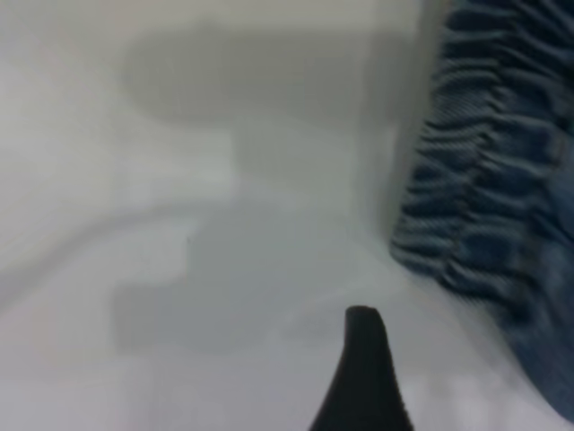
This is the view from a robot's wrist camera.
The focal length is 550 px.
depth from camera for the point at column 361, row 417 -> About 8.4 cm.
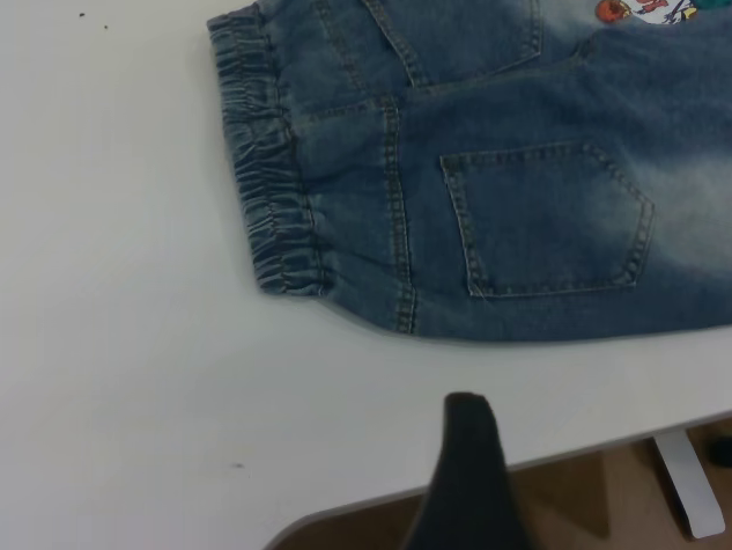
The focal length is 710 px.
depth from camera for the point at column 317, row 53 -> About 48.8 cm.
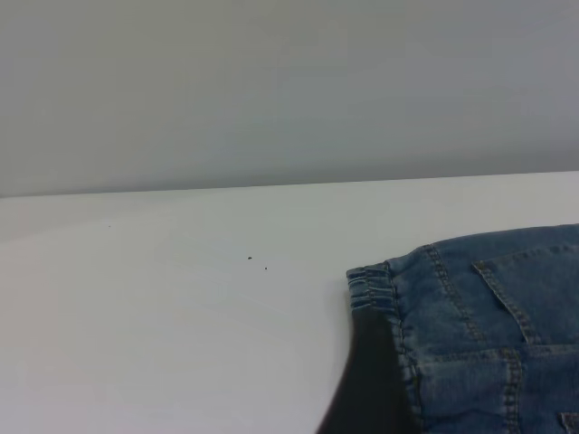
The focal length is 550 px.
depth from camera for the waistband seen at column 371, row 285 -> About 44.9 cm.
